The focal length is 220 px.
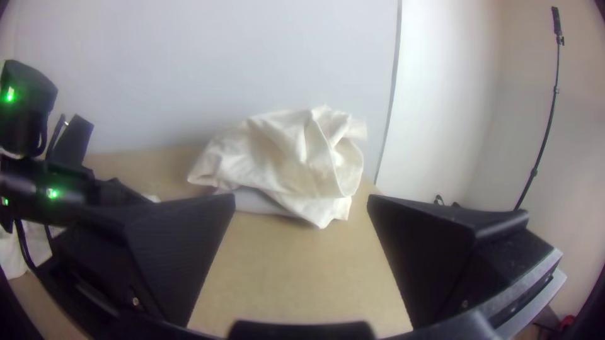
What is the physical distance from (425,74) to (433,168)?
0.54 metres

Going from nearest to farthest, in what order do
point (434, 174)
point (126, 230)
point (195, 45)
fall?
1. point (126, 230)
2. point (195, 45)
3. point (434, 174)

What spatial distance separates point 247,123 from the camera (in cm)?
33.2

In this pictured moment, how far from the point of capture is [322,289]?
0.684 feet

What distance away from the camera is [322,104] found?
0.72 m

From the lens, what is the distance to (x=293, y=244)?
27.4 centimetres

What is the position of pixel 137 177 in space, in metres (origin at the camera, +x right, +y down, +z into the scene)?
(-0.371, 0.074, 0.376)

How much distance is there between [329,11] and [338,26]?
2.39 inches

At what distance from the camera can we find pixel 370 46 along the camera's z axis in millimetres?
675

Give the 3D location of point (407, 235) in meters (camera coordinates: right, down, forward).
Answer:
(0.040, 0.035, 0.070)

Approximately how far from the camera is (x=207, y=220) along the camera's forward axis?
0.253 feet

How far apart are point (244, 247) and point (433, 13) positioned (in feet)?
3.37

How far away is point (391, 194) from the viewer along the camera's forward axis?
1.01 meters

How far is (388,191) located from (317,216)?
828mm

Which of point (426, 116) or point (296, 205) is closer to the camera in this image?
point (296, 205)

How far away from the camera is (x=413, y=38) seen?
70.2cm

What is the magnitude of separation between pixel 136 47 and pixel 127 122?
25.0 cm

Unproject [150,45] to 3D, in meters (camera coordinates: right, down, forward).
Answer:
(-0.460, -0.297, 0.481)

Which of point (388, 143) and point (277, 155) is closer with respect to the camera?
point (277, 155)

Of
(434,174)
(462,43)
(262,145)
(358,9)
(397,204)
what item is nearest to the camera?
(397,204)

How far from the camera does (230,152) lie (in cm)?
32.7

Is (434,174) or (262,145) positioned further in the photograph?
(434,174)

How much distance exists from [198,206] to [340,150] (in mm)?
242
